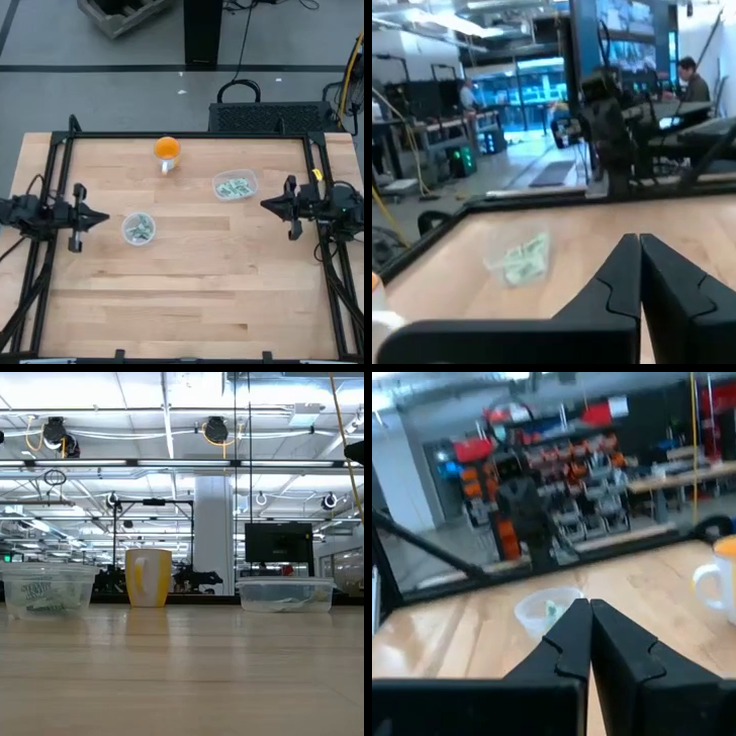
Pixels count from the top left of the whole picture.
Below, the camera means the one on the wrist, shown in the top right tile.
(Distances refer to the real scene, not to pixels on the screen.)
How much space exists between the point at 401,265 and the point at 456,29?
5.484 metres

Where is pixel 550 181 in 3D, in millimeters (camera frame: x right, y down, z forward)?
(-34, -11, 4003)

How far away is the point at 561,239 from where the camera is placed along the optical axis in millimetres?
597

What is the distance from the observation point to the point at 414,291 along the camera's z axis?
505mm

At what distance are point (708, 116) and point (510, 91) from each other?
4204mm

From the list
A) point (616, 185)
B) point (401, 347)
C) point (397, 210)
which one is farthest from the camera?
point (397, 210)

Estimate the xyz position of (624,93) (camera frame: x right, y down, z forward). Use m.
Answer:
(0.127, -0.160, 0.591)

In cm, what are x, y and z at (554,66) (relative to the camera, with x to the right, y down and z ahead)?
(1.6, -170.3, 499.9)

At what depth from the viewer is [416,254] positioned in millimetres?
619

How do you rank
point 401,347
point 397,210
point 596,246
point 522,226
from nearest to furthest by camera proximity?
point 401,347
point 596,246
point 522,226
point 397,210

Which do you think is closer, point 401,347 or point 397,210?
point 401,347

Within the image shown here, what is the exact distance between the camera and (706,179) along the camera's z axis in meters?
0.760

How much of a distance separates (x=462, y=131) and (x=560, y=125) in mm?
4630

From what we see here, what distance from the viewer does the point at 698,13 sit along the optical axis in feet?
12.619

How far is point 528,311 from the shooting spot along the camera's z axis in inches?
16.17

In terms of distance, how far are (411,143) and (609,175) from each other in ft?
13.791

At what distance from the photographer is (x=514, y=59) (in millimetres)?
5235

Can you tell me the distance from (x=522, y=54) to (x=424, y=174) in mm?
2271

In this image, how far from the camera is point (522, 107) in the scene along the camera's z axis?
527.0cm

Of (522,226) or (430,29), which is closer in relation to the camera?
(522,226)

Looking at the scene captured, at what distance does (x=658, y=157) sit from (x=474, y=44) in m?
5.042

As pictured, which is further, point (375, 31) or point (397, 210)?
point (375, 31)

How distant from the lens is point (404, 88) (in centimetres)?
430.7
